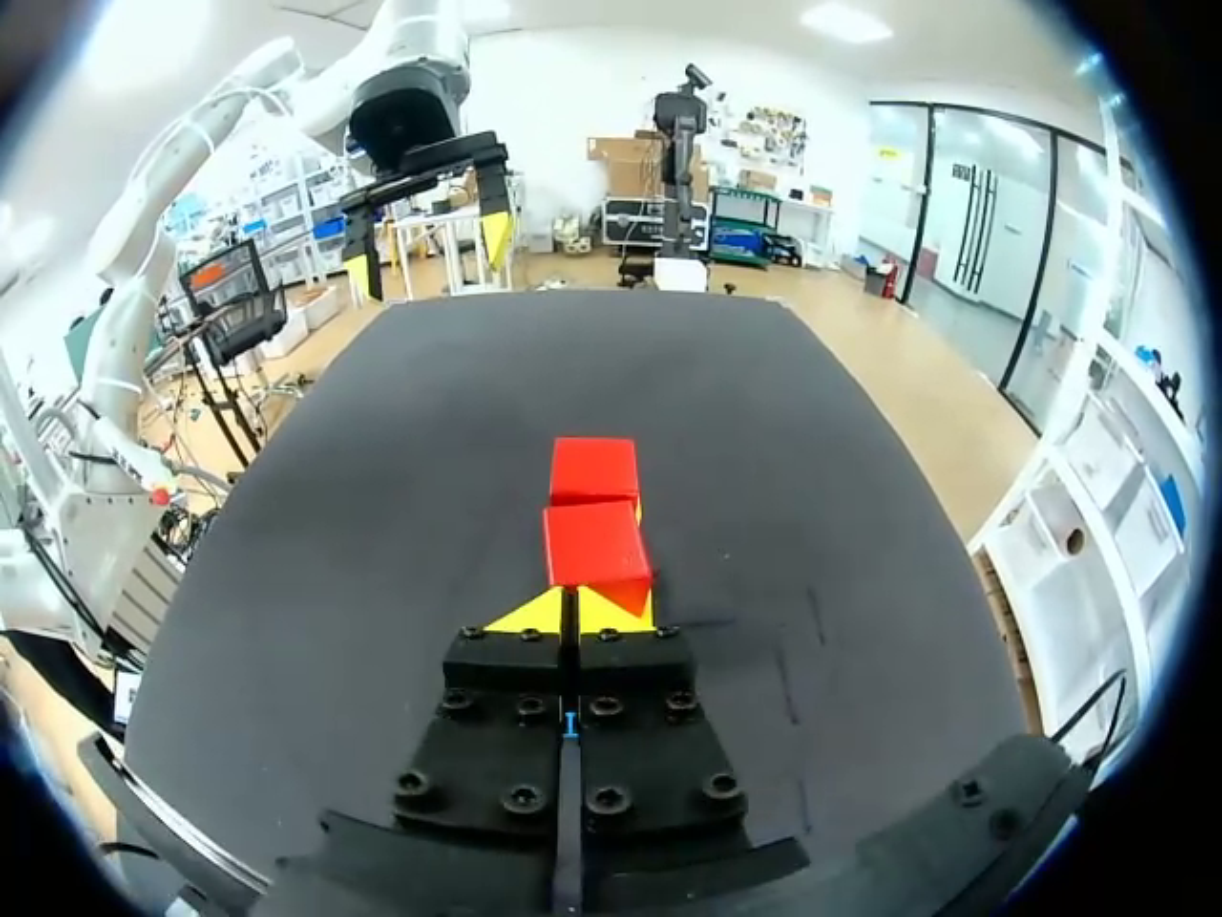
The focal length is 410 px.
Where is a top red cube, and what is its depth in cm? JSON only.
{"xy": [592, 469], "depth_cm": 14.5}
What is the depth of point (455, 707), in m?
0.058
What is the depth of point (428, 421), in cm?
36.3
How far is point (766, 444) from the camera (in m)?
0.331
